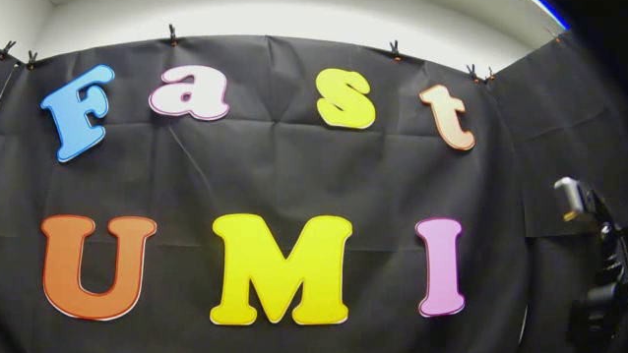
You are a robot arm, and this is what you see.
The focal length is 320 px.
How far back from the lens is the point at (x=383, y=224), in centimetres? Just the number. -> 81.4
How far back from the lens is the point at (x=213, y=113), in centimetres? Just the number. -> 79.4
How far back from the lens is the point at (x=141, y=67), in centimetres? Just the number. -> 80.5
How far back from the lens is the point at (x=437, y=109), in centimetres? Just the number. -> 93.9
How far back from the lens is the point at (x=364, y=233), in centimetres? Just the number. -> 79.2
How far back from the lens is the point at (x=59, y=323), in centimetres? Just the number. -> 45.9
